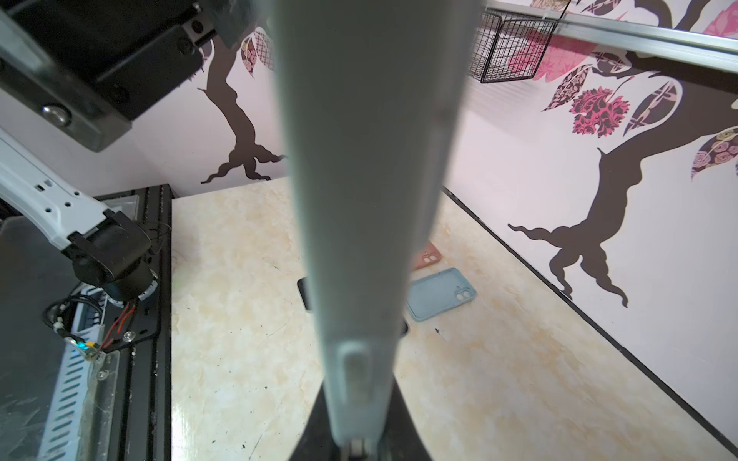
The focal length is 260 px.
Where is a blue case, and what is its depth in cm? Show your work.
Location: (436, 293)
Opposite edges: (431, 275), (446, 310)
Span in pixels = sqrt((446 - 431)^2 + (310 - 275)^2) = 38 px
Real span ≈ 7.2 cm
Depth = focal length * real span / span in pixels = 260 * 7.2 / 38 = 49.3 cm
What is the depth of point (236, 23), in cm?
11.7
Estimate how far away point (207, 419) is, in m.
0.345
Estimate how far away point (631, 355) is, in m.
0.479
